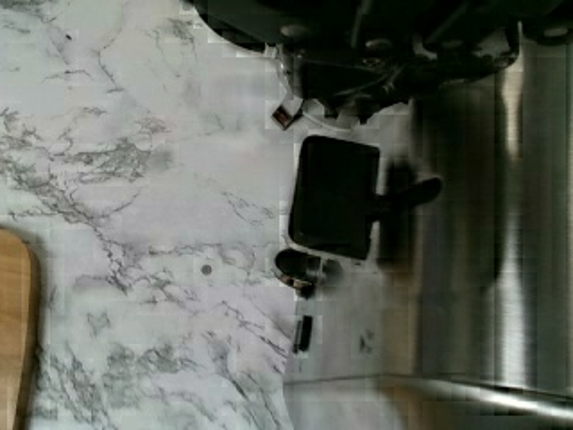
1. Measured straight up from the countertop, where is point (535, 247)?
It's 7.2 inches up.
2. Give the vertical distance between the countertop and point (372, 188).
Its height is 6.0 inches.
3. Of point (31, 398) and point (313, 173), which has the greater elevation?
Point (313, 173) is higher.
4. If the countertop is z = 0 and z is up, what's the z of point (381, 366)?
It's 6.0 inches up.
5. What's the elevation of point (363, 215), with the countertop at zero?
It's 6.1 inches up.
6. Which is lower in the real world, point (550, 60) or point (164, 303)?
Point (164, 303) is lower.
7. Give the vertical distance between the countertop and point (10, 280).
It's 0.8 inches up.
